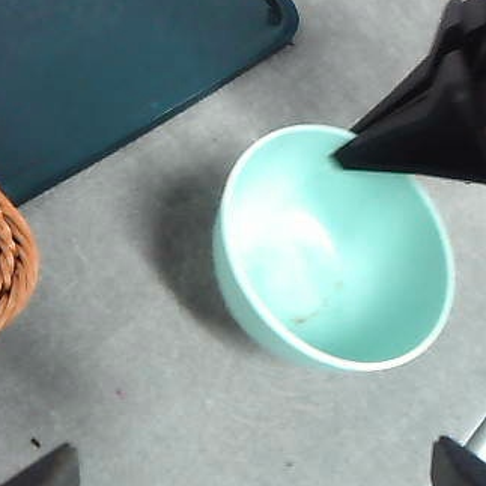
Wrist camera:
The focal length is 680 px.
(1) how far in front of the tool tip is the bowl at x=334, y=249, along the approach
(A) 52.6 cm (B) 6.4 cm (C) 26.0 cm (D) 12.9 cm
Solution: C
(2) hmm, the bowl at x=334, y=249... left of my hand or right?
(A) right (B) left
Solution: A
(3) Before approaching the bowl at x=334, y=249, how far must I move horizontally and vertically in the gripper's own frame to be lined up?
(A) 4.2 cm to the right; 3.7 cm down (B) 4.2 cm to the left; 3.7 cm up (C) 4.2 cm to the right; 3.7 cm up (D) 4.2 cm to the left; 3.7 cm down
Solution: A
